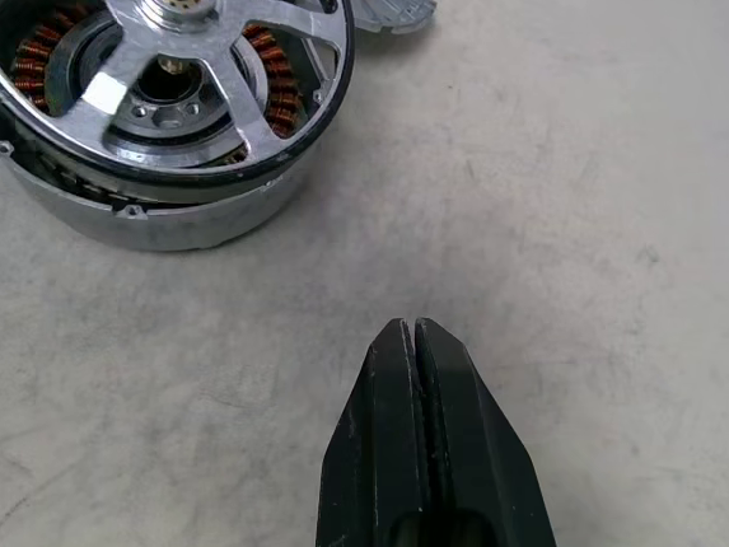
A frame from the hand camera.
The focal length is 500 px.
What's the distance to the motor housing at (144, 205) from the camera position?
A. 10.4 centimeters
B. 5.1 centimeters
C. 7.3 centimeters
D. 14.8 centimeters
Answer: A
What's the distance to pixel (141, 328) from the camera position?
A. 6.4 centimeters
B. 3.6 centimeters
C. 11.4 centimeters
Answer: C
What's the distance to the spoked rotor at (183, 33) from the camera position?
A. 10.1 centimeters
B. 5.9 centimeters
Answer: A
